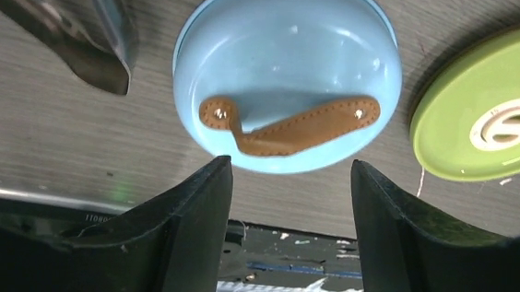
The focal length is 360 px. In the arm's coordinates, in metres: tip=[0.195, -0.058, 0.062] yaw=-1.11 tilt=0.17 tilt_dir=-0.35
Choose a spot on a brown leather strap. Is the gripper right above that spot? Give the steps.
Brown leather strap: pixel (295, 127)
Where the gripper would land: (287, 144)
Gap right in the image: about 0.005 m
Gap up in the image: about 0.005 m
Image right, in the arm's axes = (cos(yaw), sin(yaw)) = (cos(-1.11), sin(-1.11)) = (0.445, -0.896)
Image up, in the arm's axes = (-sin(yaw), cos(yaw)) = (0.896, 0.445)
Move = gap right * image right + gap up * image up = 0.005 * (0.445, -0.896) + 0.005 * (0.896, 0.445) = (0.007, -0.002) m
Target = tip + move = (0.195, -0.058) + (0.007, -0.002) = (0.202, -0.060) m
Distance to move = sqrt(0.007^2 + (-0.002)^2) = 0.007 m
Lined up (within 0.02 m)? 0.007 < 0.02, so yes
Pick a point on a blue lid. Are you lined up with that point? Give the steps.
Blue lid: pixel (286, 67)
Where the gripper would land: (287, 144)
Gap right in the image: about 0.002 m
Gap up in the image: about 0.029 m
Image right, in the arm's axes = (cos(yaw), sin(yaw)) = (cos(-1.11), sin(-1.11)) = (0.445, -0.896)
Image up, in the arm's axes = (-sin(yaw), cos(yaw)) = (0.896, 0.445)
Move = gap right * image right + gap up * image up = 0.002 * (0.445, -0.896) + 0.029 * (0.896, 0.445) = (0.027, 0.011) m
Target = tip + move = (0.195, -0.058) + (0.027, 0.011) = (0.222, -0.047) m
Distance to move = sqrt(0.027^2 + 0.011^2) = 0.029 m
Lined up (within 0.02 m)? 0.029 >= 0.02, so no
